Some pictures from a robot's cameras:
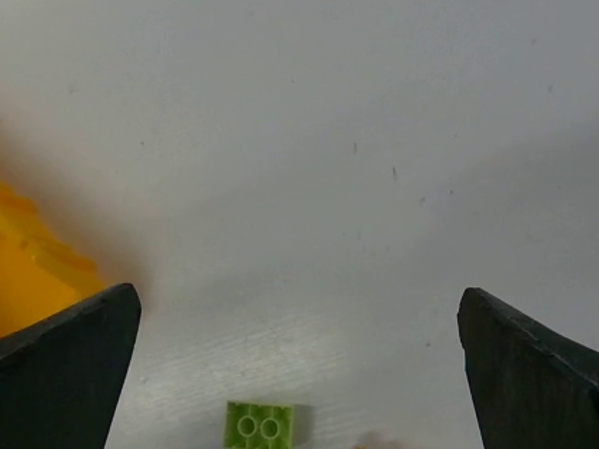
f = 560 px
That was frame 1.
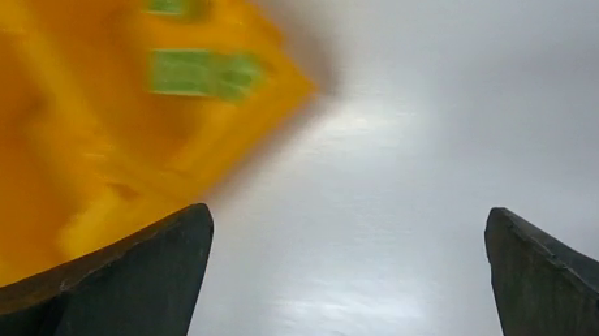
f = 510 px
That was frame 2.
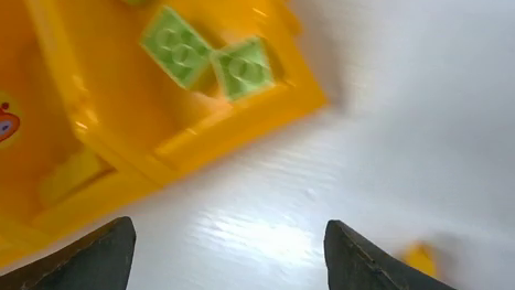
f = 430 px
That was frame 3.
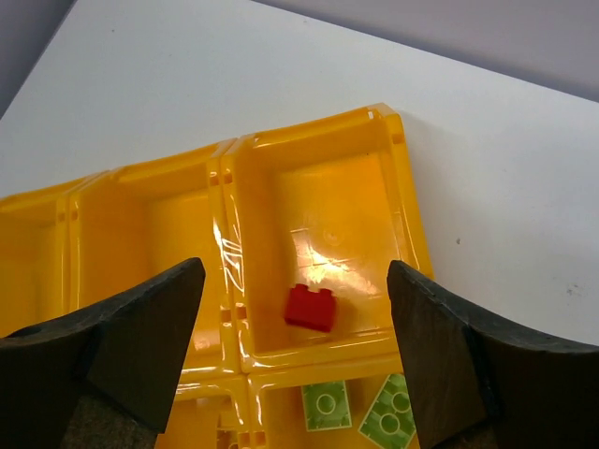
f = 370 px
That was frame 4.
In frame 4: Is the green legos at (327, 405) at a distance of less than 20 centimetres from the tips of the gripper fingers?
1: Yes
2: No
1: Yes
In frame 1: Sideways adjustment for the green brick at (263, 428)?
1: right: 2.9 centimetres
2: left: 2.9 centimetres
2: left: 2.9 centimetres
